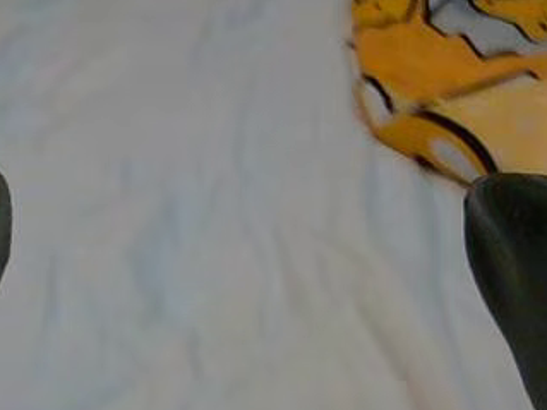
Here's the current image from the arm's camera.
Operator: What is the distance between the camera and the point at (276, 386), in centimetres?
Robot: 28 centimetres
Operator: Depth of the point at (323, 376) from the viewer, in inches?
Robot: 11 inches
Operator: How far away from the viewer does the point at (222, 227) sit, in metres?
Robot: 0.34 metres
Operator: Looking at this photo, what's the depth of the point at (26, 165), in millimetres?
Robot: 371 millimetres
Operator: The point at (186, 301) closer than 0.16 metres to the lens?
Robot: No
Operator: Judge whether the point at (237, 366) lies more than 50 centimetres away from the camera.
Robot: No
